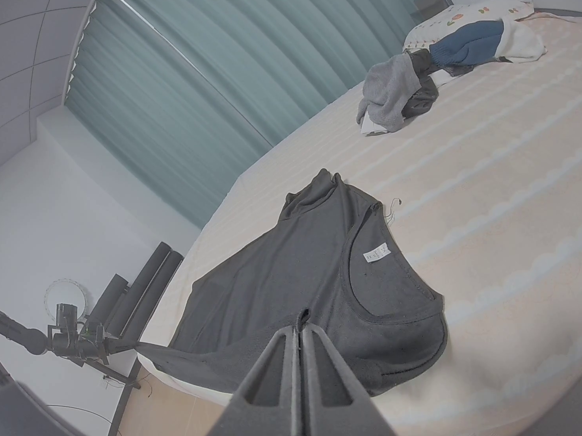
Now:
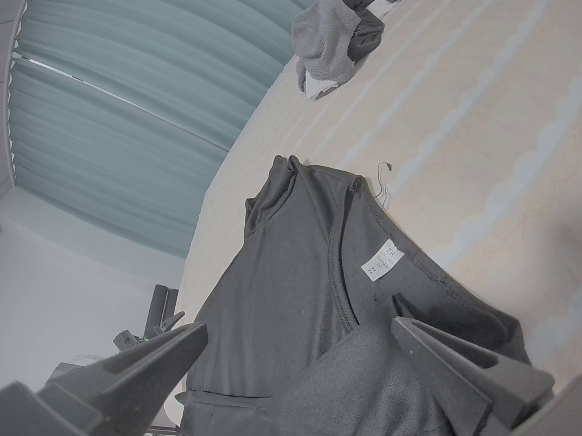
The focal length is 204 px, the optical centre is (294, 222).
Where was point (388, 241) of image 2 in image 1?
[384, 244]
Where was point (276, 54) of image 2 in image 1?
[343, 75]
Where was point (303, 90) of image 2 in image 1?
[359, 123]
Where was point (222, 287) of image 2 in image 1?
[245, 254]
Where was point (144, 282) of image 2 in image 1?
[151, 236]
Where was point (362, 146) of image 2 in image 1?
[388, 183]
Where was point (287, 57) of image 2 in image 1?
[352, 82]
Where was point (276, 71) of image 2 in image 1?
[338, 91]
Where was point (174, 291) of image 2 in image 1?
[176, 253]
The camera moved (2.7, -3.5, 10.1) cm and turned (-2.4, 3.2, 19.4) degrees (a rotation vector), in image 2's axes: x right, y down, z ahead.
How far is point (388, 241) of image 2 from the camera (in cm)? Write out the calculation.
In image 1: (384, 244)
Lens distortion: too large to triangulate
Depth ≈ 15.1 cm
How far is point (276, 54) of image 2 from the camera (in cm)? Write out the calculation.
In image 1: (343, 75)
Lens distortion: too large to triangulate
Depth ≈ 114.5 cm
